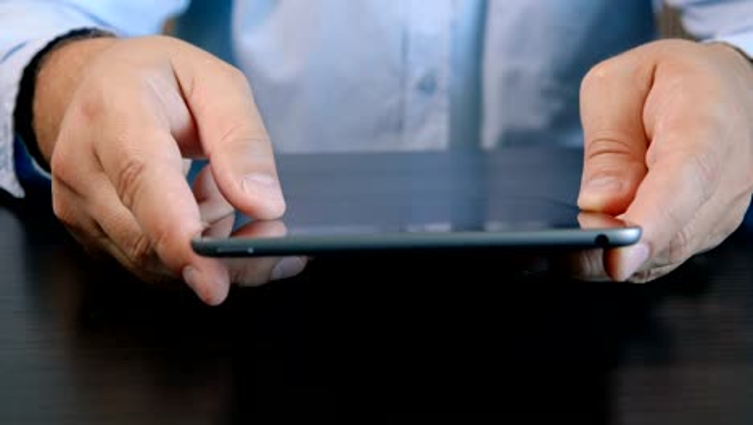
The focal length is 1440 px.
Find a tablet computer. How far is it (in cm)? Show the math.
Pixel: (423, 206)
Edges: (192, 242), (639, 229)
Span in pixels = √((639 − 192)² + (242 − 229)²) = 447 px
Real span ≈ 16.8 cm
Depth = focal length × real span / span in pixels = 1440 × 16.8 / 447 = 54.1 cm
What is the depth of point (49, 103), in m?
0.70
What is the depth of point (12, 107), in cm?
72.6
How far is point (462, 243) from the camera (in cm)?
42.8
